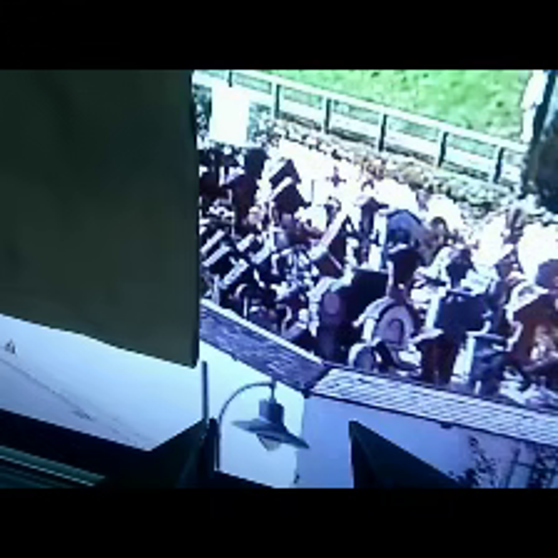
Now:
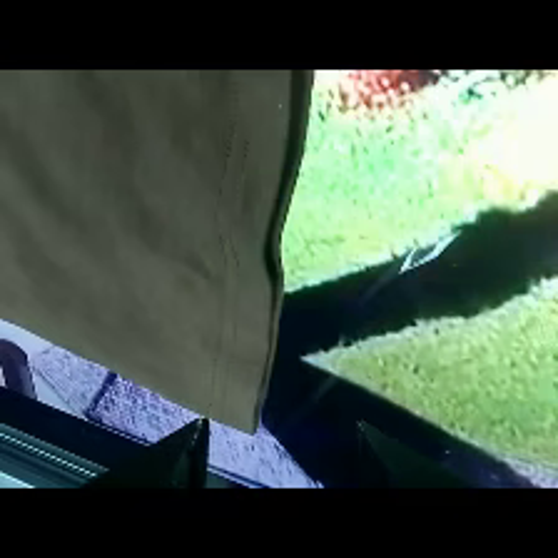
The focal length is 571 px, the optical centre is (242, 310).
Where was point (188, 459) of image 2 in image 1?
on the gripper
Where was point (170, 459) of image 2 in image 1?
on the gripper
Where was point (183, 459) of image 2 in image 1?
on the gripper
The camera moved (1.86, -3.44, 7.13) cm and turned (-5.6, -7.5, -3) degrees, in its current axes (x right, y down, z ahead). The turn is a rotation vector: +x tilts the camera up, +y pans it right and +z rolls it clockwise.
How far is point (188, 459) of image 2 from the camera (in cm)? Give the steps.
Same point in image 1: it moves with the camera, so can't triangulate
Estimated depth ≈ 16.9 cm
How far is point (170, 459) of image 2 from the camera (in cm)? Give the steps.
Same point in image 1: it moves with the camera, so can't triangulate
Estimated depth ≈ 15.5 cm
